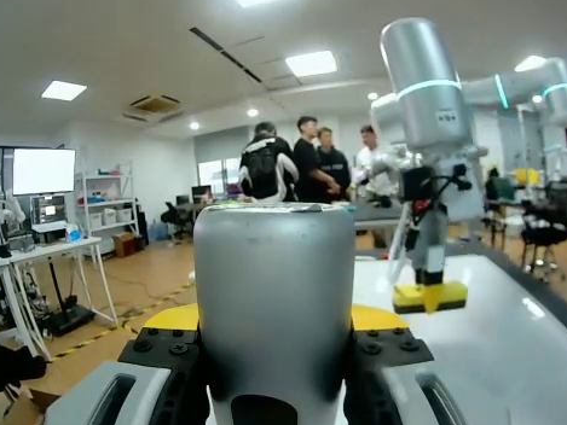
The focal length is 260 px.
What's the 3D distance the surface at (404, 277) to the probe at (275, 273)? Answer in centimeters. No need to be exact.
About 61 cm apart.

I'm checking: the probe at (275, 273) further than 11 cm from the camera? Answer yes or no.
No

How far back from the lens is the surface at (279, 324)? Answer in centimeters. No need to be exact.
Looks like 7 cm.

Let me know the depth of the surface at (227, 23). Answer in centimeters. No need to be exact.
The depth is 193 cm.

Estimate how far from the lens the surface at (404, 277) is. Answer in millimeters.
The depth is 579 mm.

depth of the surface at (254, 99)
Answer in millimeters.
Maybe 4063 mm.

